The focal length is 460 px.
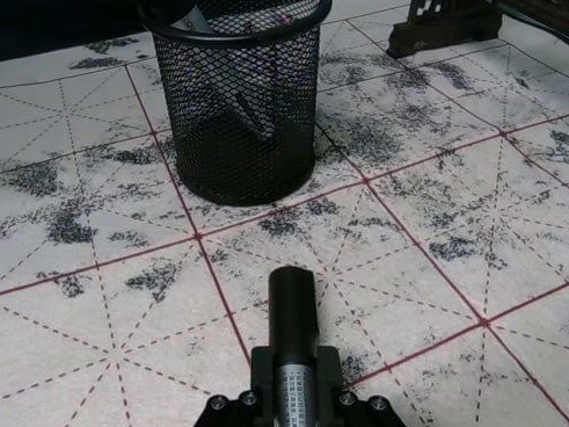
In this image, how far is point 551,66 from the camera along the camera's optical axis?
36.1 centimetres

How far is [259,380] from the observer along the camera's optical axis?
0.497 feet

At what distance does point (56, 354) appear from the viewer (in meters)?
0.191

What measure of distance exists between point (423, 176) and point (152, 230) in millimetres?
158

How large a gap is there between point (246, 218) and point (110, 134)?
0.124 metres

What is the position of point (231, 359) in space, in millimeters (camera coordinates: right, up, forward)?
(-22, -61, 191)

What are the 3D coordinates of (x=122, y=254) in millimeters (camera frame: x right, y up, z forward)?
(-83, -21, 230)

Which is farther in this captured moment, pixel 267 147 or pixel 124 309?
pixel 267 147

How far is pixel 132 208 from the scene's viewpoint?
25.3 centimetres

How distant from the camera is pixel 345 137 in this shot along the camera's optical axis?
29.8cm

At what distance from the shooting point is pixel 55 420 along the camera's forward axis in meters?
0.172

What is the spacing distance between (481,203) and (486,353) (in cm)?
9.2

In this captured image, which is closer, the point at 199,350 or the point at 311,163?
the point at 199,350

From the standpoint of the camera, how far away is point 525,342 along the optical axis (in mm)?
196

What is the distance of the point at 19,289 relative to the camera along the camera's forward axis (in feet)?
0.701

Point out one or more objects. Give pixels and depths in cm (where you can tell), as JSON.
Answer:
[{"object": "pen holder", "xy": [243, 110], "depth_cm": 21.4}, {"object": "water-based marker", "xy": [293, 346]}]

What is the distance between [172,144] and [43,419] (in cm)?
17.5

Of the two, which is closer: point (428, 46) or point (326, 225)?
point (326, 225)
